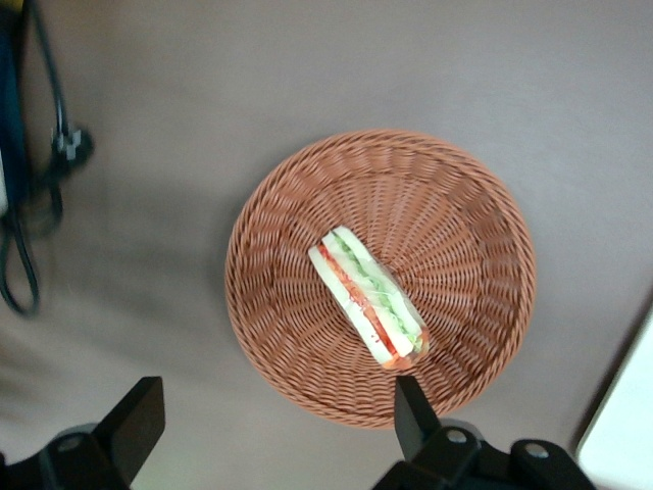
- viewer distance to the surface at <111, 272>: 44.7 centimetres
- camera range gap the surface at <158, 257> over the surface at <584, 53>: 7.0 centimetres
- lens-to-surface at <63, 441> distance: 10.2 centimetres
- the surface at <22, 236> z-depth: 43.2 centimetres
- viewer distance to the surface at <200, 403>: 47.5 centimetres
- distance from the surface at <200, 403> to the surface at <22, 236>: 27.4 centimetres
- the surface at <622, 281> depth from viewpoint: 41.2 centimetres
